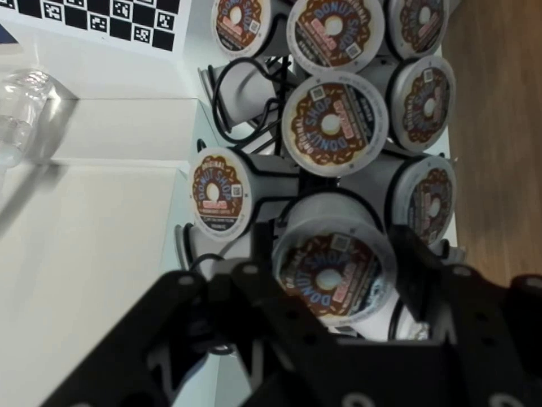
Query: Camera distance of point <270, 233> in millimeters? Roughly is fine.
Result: Roughly 153 mm from the viewpoint.
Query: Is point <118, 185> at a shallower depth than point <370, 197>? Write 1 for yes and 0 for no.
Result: 0
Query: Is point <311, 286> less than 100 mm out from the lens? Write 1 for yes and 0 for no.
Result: 0
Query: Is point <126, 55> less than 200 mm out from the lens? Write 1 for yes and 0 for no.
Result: 0
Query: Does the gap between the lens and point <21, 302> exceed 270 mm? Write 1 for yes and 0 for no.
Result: 1
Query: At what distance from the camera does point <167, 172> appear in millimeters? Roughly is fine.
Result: Looks like 584 mm.
